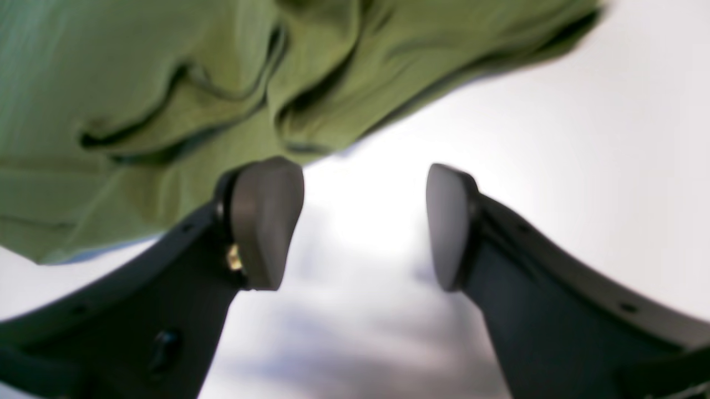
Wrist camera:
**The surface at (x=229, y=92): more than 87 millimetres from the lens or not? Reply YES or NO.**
YES

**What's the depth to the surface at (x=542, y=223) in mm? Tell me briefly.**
The distance between the lens and the surface at (x=542, y=223) is 167 millimetres.

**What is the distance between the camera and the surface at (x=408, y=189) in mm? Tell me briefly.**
The surface at (x=408, y=189) sits 185 millimetres from the camera.

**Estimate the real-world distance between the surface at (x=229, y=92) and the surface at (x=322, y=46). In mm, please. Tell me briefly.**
The distance of the surface at (x=229, y=92) from the surface at (x=322, y=46) is about 73 millimetres.

